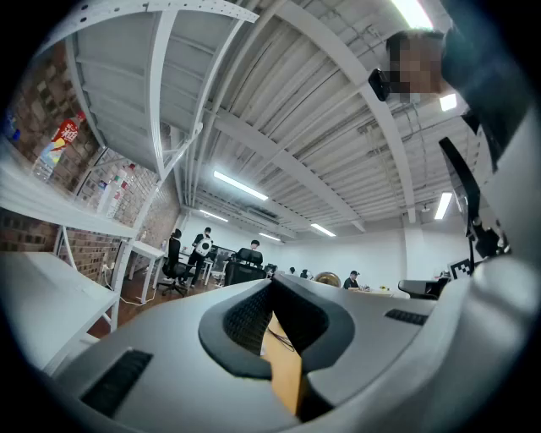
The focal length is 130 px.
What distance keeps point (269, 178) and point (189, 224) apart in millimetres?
3438

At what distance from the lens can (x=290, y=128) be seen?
165.8cm

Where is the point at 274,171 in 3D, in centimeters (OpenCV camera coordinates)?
(7.0, -93.0, 261.3)

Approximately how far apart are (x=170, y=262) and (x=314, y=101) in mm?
3277

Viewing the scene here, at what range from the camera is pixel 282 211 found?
3.82 meters

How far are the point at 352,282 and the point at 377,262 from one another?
1.02 metres

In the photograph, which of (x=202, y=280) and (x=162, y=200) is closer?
(x=162, y=200)

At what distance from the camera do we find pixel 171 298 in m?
1.61

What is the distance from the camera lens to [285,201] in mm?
3616

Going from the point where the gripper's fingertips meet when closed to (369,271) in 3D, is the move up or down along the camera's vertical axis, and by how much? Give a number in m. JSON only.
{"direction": "down", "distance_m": 1.631}

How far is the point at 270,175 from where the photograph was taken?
2.75 metres

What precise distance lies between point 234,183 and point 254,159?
2.040 feet

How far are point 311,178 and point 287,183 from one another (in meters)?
0.65

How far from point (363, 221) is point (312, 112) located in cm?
366.5

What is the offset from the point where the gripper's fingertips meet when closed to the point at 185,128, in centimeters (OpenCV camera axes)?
(-64.9, -70.8, 63.2)

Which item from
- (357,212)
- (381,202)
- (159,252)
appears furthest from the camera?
(357,212)

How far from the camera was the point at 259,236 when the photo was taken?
5167 mm

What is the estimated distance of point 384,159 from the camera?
162.5 centimetres

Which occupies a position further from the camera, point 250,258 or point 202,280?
point 202,280

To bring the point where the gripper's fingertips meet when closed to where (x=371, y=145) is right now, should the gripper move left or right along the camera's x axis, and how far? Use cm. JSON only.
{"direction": "right", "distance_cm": 153.6}

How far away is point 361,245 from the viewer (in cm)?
355.5

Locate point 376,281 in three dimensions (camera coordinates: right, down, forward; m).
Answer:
(3.004, 1.885, 2.777)

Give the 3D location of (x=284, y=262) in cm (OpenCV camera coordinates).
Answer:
(57.6, 203.9, 526.1)

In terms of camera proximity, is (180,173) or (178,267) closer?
(178,267)

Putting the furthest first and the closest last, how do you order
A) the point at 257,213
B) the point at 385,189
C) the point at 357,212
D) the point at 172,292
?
the point at 257,213 → the point at 357,212 → the point at 385,189 → the point at 172,292

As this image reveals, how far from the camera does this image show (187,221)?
162.45 inches

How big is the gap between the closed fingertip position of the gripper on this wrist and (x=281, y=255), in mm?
5597
